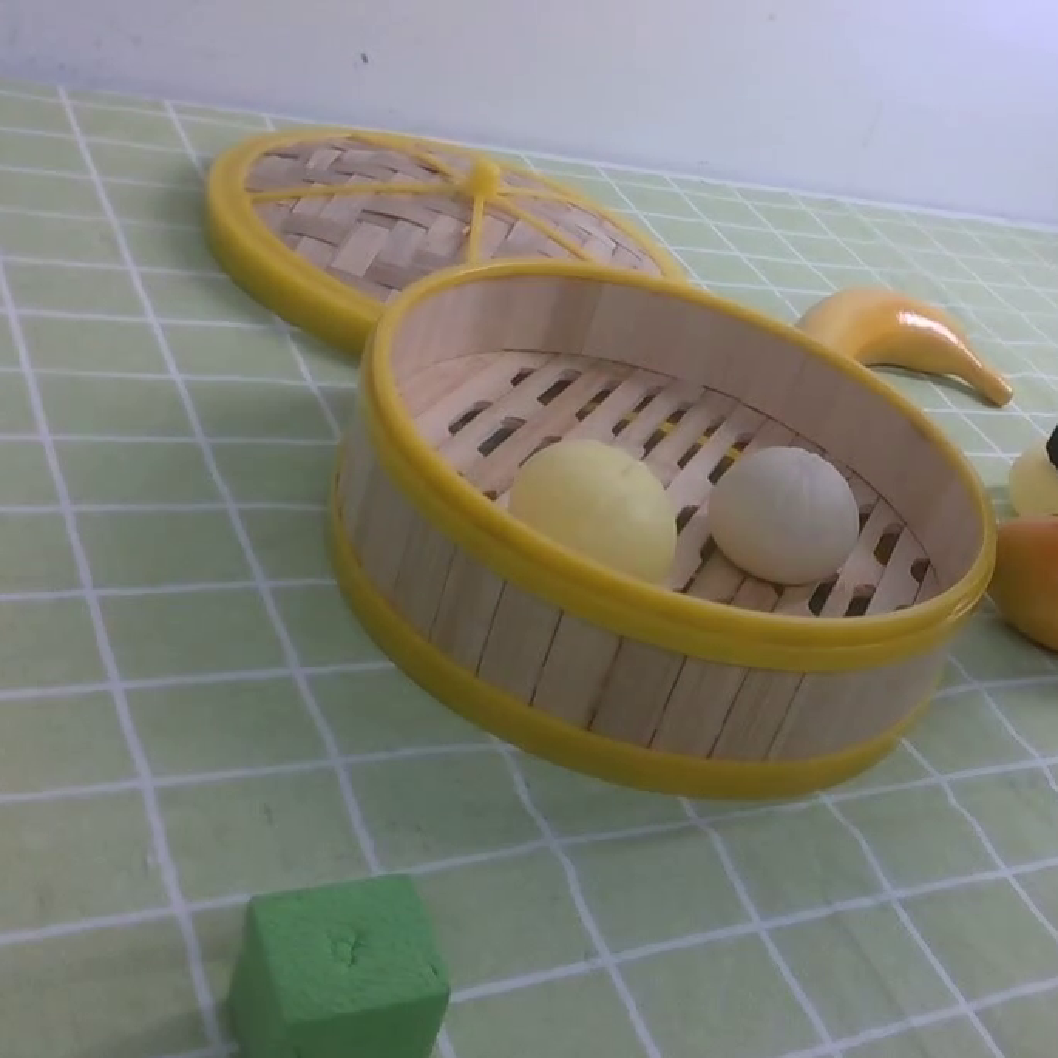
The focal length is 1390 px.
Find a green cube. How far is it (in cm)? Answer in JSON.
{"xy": [343, 978], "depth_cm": 28.6}
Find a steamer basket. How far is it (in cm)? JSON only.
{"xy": [720, 684], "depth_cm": 38.8}
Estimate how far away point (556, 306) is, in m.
0.531
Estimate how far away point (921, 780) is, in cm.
45.7
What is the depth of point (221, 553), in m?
0.426
